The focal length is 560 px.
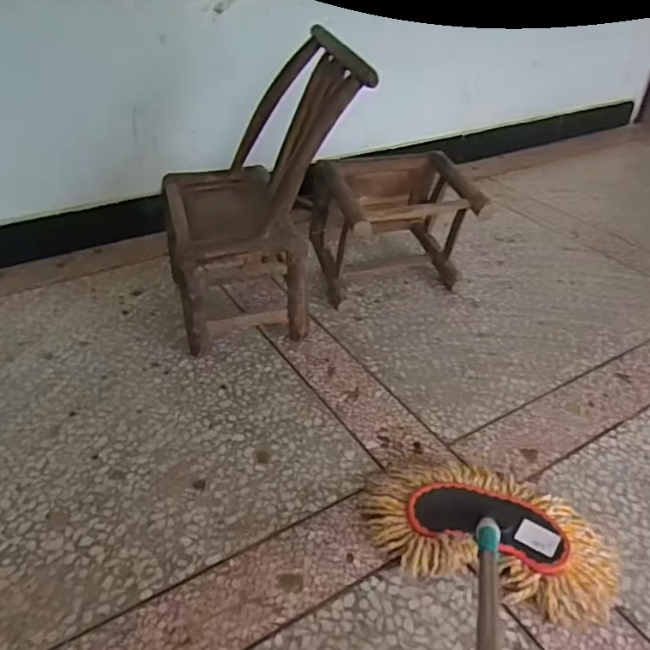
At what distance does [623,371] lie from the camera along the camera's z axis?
1.332 metres

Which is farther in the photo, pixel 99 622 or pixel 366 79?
pixel 366 79

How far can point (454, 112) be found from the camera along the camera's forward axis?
94.88 inches

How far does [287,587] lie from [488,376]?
679 mm

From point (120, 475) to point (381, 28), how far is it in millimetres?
1721

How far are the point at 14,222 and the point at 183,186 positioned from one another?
0.702m

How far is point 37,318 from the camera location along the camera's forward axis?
1.517 meters

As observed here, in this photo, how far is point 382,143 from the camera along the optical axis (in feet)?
7.730

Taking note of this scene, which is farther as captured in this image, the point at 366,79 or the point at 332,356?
the point at 332,356

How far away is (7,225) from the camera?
1.731 meters

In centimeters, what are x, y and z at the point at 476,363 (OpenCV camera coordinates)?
(36.3, 9.1, 133.8)

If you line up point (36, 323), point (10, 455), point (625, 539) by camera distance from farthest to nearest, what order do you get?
1. point (36, 323)
2. point (10, 455)
3. point (625, 539)

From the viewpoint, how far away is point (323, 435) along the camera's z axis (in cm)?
112.4

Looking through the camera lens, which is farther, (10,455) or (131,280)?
(131,280)

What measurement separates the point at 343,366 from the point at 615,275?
983mm

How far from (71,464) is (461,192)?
1125mm

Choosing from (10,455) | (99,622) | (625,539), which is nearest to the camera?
(99,622)

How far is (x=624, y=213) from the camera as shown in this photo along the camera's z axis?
2155mm

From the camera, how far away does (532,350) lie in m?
1.378

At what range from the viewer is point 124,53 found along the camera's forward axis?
1602 millimetres

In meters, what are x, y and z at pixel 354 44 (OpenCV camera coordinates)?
(0.100, -0.948, 1.890)

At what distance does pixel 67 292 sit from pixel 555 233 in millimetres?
1618

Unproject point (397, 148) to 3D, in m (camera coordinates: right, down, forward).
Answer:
(0.312, -0.762, 2.414)
